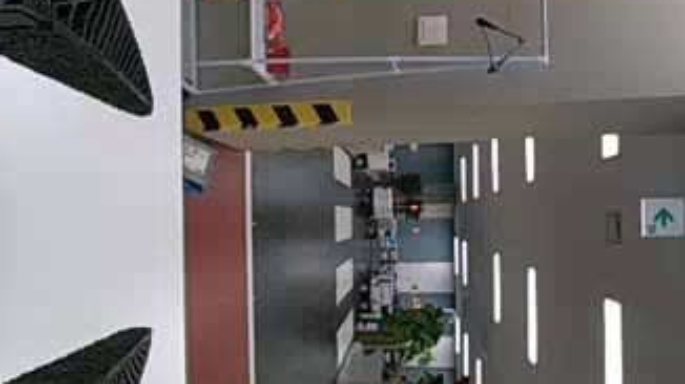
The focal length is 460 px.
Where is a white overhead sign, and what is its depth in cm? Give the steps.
Location: (662, 210)
Opposite edges: (663, 198), (663, 236)
Apparent size = 236 - 198 = 38 px
Actual size ≈ 22.1 cm
Depth = focal length · actual size / apparent size = 460 · 22.1 / 38 = 267.5 cm
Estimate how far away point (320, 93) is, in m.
2.043
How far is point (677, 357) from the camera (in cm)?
281.5
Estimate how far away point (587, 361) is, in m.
4.229
